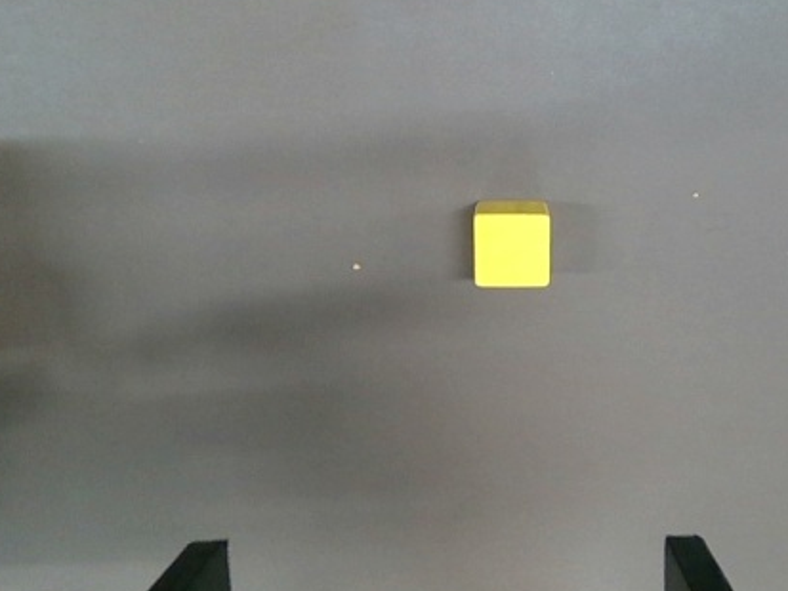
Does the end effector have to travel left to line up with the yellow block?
no
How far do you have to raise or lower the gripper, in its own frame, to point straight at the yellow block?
0.058 metres up.
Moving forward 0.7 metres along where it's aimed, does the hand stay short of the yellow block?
no
